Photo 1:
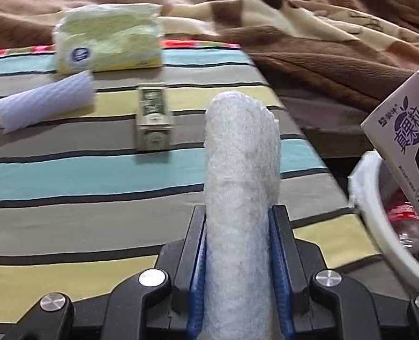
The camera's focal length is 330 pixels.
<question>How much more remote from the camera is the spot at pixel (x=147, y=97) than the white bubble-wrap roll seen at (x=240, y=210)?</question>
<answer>19.6 centimeters</answer>
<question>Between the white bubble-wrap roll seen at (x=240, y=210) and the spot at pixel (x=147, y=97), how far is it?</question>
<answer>22.3 centimeters</answer>
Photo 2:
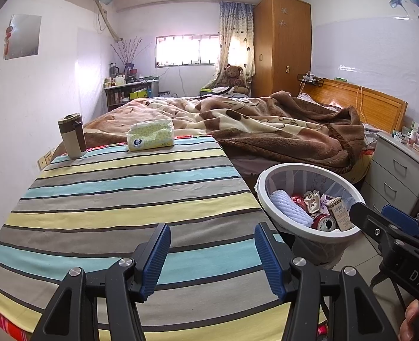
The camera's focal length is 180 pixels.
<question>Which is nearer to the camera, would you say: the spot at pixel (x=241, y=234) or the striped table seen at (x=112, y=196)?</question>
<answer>the spot at pixel (x=241, y=234)</answer>
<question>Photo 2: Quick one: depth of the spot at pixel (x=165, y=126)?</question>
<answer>50.9 centimeters</answer>
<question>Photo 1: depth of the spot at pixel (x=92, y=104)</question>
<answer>32.1 centimeters</answer>
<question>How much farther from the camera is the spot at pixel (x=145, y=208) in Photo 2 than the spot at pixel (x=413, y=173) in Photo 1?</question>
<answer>13.5 centimeters</answer>
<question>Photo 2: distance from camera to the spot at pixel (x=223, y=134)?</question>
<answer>73.8 centimeters</answer>
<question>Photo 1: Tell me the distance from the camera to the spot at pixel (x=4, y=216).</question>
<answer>22.1 centimeters</answer>
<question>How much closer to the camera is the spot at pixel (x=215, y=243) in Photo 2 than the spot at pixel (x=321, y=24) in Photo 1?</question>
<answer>46.6 centimeters</answer>
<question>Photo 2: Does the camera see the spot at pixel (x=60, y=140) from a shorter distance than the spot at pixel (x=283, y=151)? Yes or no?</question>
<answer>no</answer>
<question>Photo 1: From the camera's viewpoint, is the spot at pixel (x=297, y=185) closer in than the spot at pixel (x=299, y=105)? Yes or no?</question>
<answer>yes</answer>
